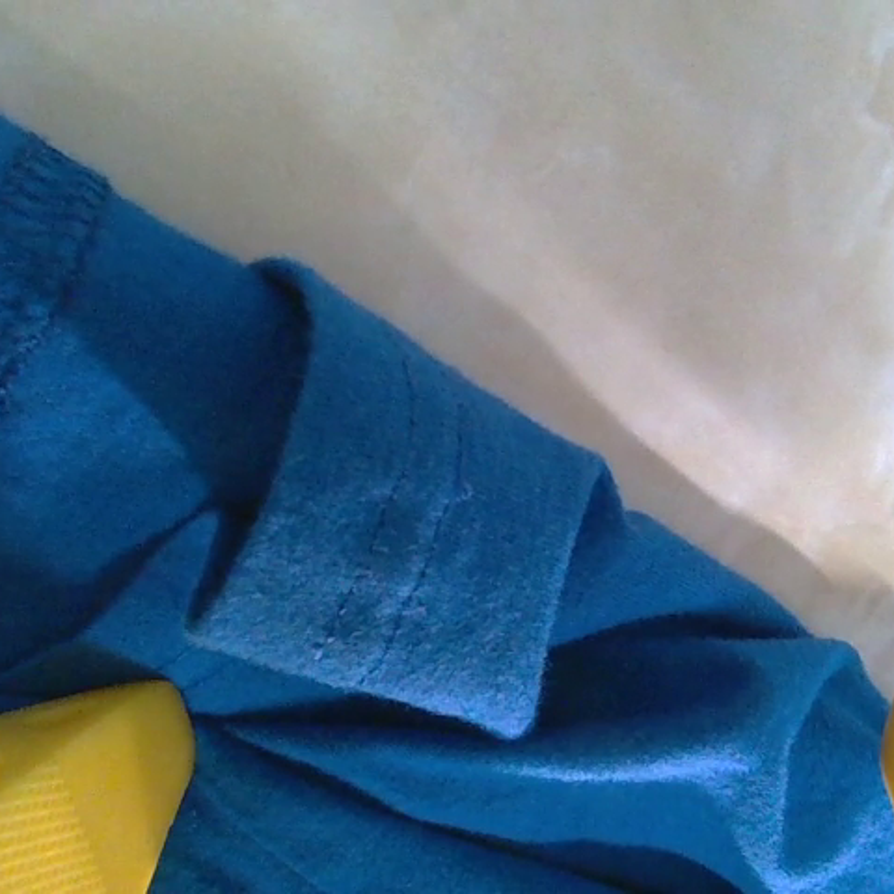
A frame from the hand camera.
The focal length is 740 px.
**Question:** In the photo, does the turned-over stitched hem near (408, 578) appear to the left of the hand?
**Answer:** yep

